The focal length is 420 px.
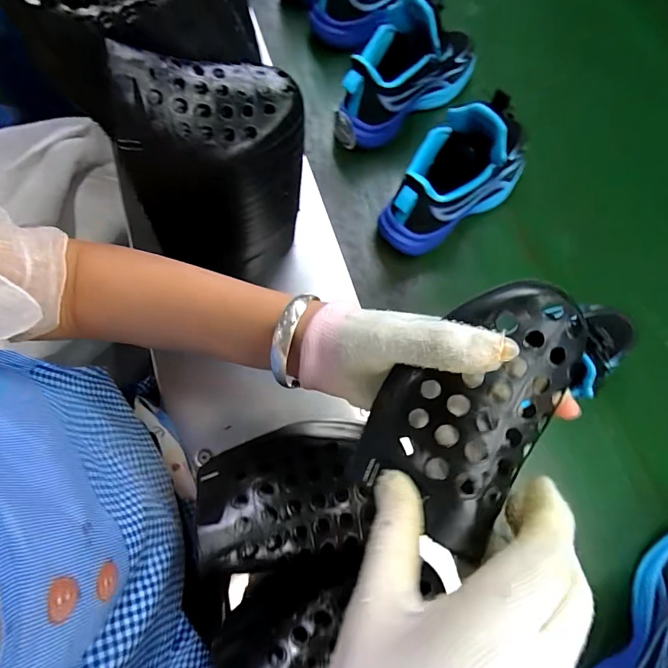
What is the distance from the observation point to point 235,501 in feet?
0.902

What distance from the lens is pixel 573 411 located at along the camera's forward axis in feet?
0.766

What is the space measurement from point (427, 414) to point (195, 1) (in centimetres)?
35.8

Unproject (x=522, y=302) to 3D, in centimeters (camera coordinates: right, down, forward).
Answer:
(9.3, -1.5, 20.8)

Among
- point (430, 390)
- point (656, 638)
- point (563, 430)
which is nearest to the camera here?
point (430, 390)

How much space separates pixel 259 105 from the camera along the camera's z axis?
33.3 cm

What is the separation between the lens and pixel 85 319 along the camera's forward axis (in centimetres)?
30.9

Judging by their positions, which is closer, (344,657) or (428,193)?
(344,657)

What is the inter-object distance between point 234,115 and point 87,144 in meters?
0.457

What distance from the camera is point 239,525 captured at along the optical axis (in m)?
0.261

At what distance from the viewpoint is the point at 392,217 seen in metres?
0.503

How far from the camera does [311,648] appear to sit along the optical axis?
242 mm

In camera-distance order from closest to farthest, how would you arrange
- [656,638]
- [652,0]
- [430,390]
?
[430,390] → [656,638] → [652,0]

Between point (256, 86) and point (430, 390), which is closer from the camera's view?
point (430, 390)

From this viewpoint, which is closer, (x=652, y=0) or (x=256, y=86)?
(x=256, y=86)

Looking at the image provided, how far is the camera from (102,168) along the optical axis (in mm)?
637

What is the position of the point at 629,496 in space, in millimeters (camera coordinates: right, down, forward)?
(330, 182, 474)

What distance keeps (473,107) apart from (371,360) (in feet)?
1.146

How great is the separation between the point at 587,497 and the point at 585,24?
0.955 metres

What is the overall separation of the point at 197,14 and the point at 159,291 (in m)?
0.224

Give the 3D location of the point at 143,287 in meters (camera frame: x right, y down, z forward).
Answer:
(-0.137, -0.034, 0.306)

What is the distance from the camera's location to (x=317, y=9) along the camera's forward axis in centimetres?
61.9

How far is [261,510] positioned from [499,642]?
0.550ft
